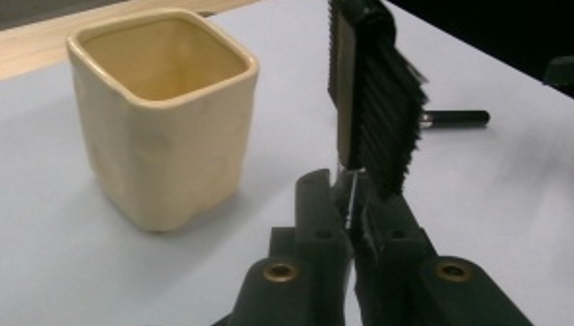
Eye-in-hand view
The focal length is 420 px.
Question: Less than 40cm between the lens and the surface at column 183, row 129?
Answer: Yep.

Question: Quick one: depth of the surface at column 92, row 235? A rough figure will do.
Answer: 26cm.

Question: Who's closer to the camera, the surface at column 169, row 237 or the surface at column 454, row 16?
Answer: The surface at column 169, row 237.

Question: What distance separates the surface at column 26, row 249 from the camera? A rough figure will do.
Answer: 25cm.

